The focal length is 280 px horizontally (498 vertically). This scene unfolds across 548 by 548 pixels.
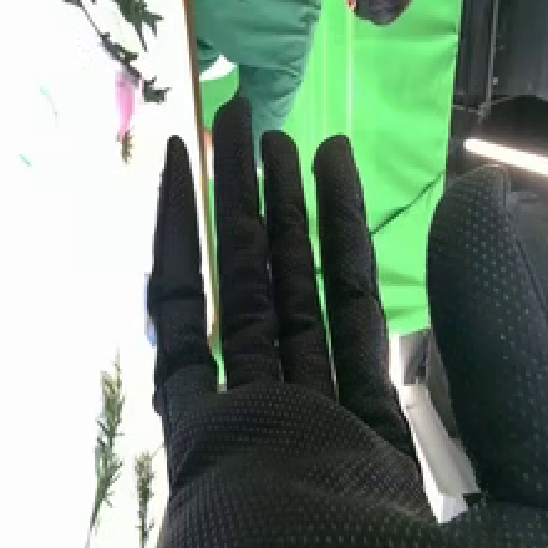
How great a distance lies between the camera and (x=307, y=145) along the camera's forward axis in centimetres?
132.7

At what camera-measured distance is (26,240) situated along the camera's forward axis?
0.141m

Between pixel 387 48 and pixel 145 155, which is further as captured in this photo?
pixel 387 48

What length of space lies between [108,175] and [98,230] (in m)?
0.027

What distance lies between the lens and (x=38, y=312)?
5.72 inches

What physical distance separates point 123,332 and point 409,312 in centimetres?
147.3

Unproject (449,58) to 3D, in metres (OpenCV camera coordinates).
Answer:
(0.805, -0.556, 1.268)

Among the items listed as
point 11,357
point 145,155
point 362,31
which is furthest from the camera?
point 362,31

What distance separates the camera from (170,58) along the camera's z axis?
34.2cm

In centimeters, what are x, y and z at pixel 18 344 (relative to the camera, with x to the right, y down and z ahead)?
(-12.2, 1.9, 13.4)

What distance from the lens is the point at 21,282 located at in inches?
5.40

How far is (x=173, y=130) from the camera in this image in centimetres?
33.4

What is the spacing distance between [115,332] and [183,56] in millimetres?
270

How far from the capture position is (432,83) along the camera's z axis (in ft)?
4.201

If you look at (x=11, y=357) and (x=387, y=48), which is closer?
(x=11, y=357)

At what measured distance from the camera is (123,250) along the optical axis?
219mm

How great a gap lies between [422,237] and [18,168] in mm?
1517

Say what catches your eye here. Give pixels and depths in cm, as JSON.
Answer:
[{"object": "pink flower", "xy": [125, 103], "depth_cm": 23.2}]
